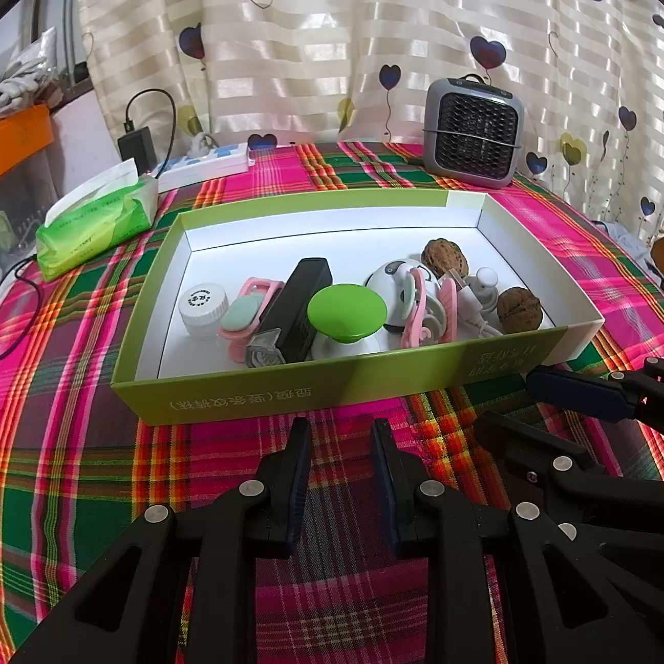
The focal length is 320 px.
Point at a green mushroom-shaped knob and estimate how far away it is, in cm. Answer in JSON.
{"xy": [346, 314], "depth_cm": 13.1}
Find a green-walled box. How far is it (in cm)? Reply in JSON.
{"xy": [289, 392], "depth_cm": 12.0}
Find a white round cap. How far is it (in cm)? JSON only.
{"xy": [203, 308], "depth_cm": 14.9}
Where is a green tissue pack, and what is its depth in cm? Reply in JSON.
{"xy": [97, 226], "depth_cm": 21.3}
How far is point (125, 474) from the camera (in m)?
0.11
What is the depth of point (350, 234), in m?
0.23
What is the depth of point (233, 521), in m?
0.07
